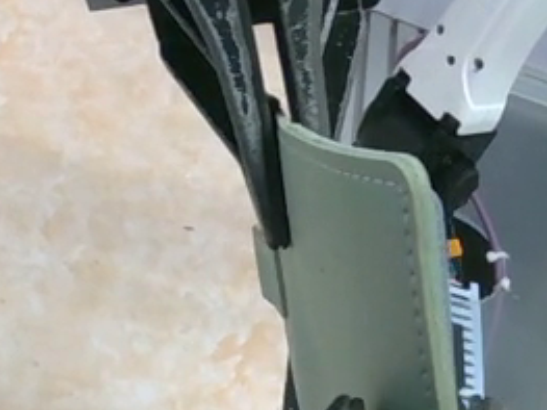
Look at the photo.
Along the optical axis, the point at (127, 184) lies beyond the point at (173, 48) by forty-six centimetres.
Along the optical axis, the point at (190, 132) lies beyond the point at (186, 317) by thirteen centimetres.
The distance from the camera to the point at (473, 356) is sixty-six centimetres.
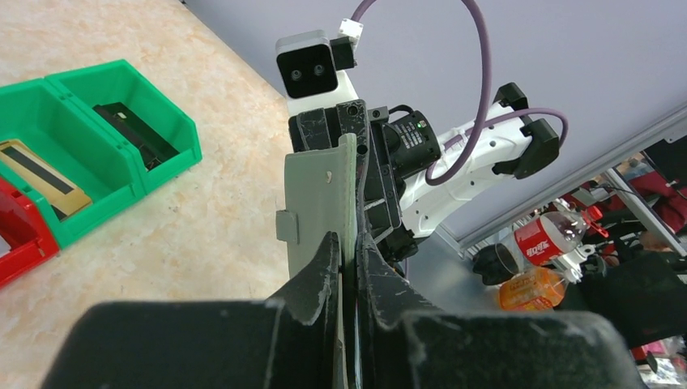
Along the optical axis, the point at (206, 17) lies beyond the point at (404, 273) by thirteen centimetres.
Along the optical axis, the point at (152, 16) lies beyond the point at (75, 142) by twenty-nine centimetres.
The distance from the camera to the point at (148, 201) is fifty-one centimetres.
